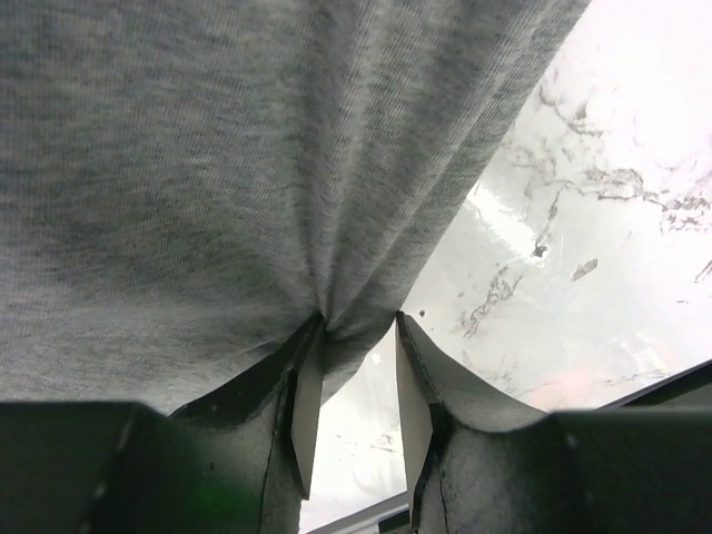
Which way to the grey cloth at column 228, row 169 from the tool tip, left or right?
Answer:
left
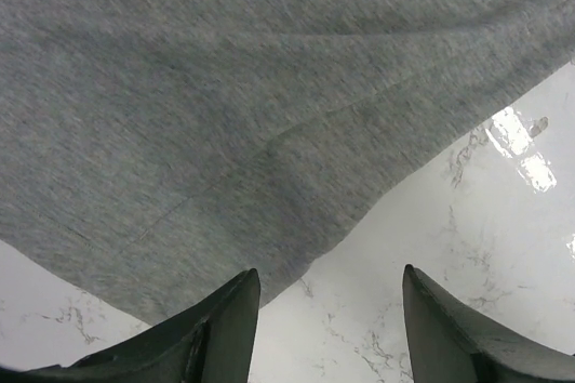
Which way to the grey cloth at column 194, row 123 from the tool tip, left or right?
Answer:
left
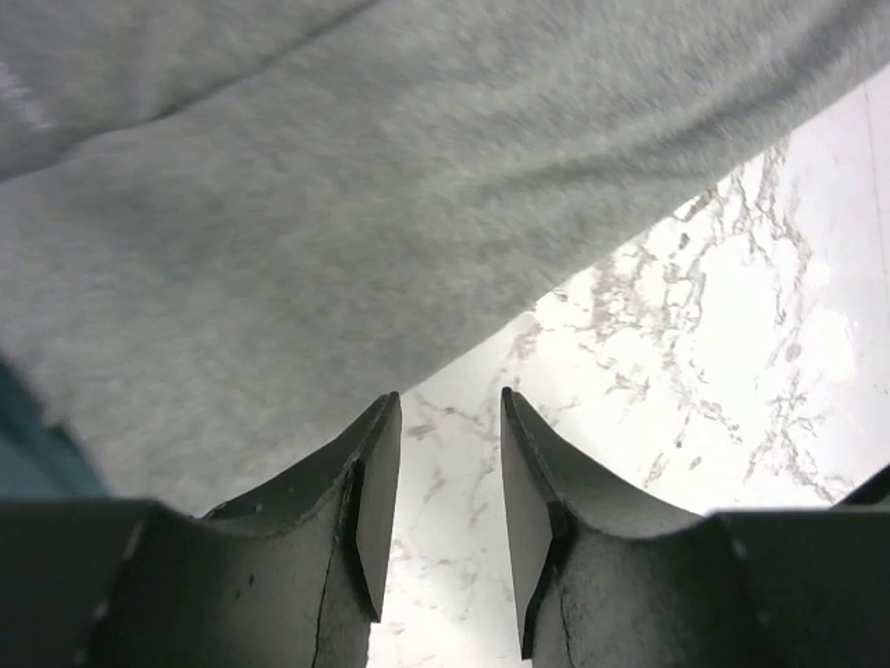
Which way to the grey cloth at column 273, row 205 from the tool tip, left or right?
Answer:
left
